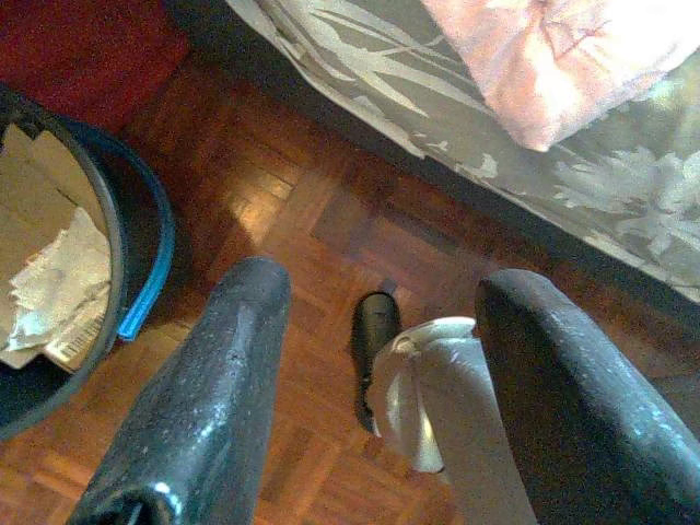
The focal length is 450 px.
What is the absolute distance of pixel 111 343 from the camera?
14.17 inches

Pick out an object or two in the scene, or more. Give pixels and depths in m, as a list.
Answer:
- wood floor (317,219): 0.647 m
- dark bin (66,264): 0.472 m

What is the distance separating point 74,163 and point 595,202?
47.5 centimetres

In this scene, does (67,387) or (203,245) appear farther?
(203,245)

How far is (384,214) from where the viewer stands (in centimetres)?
65.3

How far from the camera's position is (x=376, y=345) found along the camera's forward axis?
601mm

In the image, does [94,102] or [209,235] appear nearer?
[94,102]

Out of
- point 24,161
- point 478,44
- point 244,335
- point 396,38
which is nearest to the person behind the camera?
point 244,335

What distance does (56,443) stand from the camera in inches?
24.61

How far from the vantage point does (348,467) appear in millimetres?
653

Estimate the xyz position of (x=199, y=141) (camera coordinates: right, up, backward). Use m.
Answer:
(-0.221, 0.172, -0.634)

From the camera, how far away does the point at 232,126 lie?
63.8cm

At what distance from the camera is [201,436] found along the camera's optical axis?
54mm

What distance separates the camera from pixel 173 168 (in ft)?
2.075

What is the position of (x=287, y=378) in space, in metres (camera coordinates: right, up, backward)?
(-0.097, -0.173, -0.645)

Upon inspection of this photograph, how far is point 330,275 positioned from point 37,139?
0.381m

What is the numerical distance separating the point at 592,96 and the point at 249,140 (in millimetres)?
493

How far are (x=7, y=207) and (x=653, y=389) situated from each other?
1.854ft
